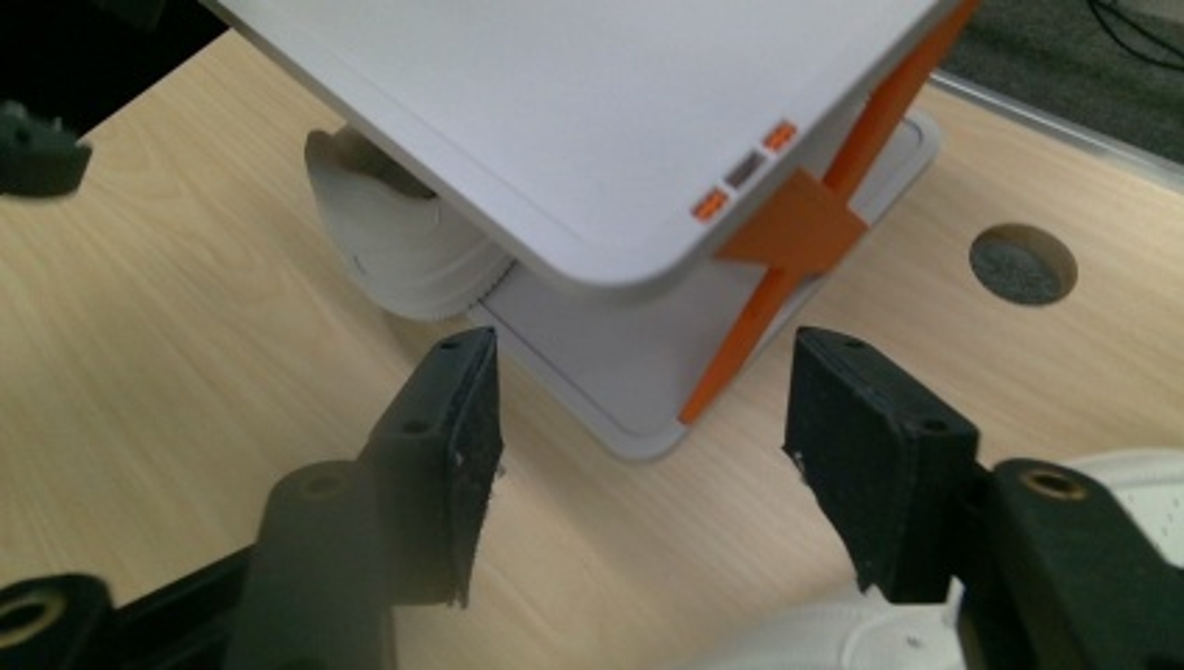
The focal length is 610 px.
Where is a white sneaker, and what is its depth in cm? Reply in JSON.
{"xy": [425, 263], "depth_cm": 28.3}
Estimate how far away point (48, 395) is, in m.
0.352
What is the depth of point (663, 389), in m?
0.292
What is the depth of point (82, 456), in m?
0.330
